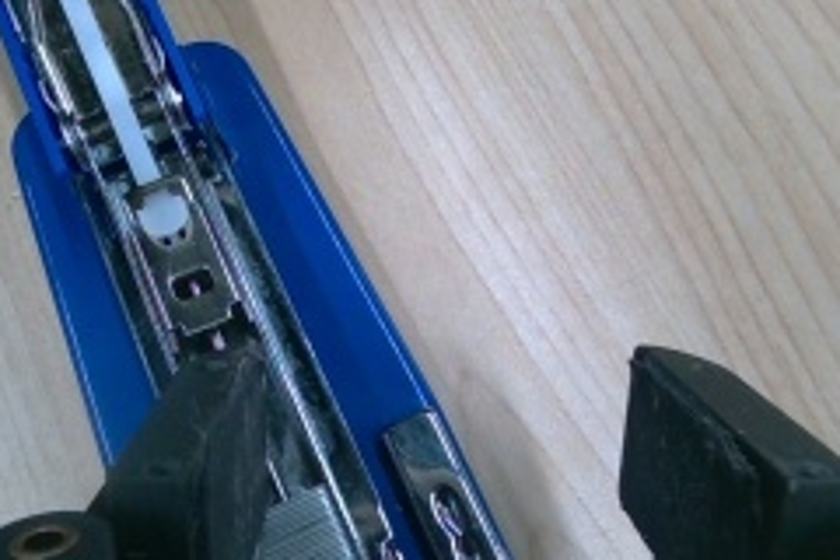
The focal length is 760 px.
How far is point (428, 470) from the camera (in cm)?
12.5
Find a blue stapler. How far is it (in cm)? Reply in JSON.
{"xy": [201, 264], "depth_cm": 11.7}
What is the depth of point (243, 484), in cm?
8.5
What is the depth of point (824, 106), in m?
0.155
